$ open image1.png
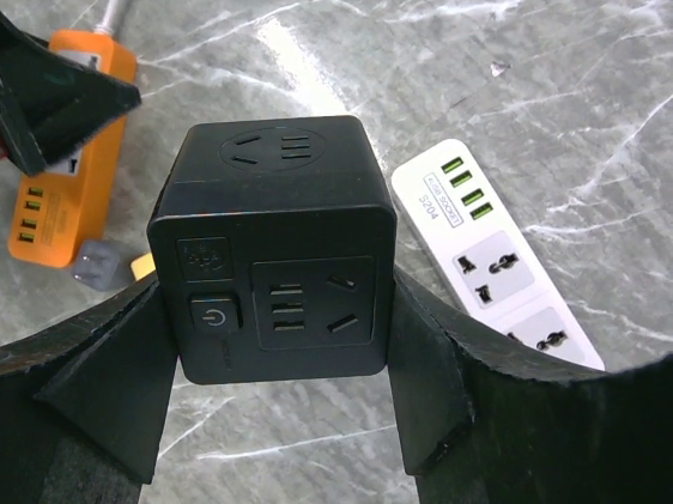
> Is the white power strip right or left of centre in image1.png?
Right.
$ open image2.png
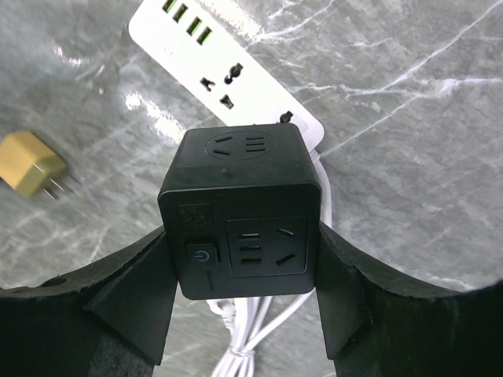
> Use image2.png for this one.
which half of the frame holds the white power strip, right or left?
Left.
